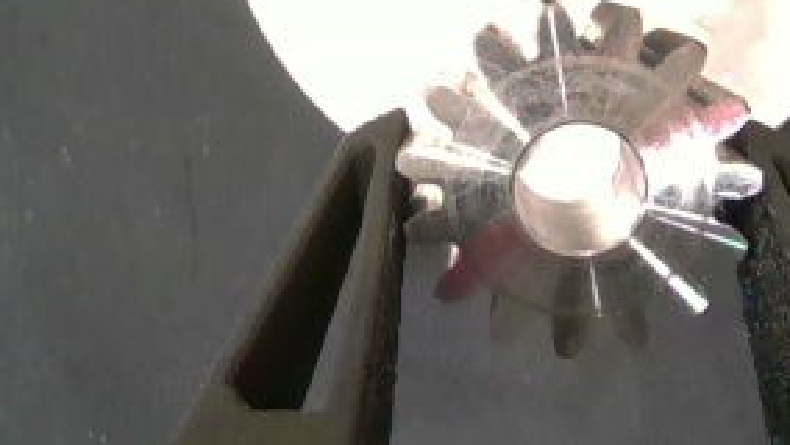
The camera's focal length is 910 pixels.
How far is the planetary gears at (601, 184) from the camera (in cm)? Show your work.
Physical size ≈ 4.0 cm
Opposite edges: (423, 95), (731, 249)
Size in pixels = √((731 − 423)² + (249 − 95)²) = 344 px
Depth = focal length × physical size ÷ size in pixels = 910 × 4.0 ÷ 344 = 10.6 cm
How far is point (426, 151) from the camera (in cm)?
10.6
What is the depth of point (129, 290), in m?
0.207
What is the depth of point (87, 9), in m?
0.196
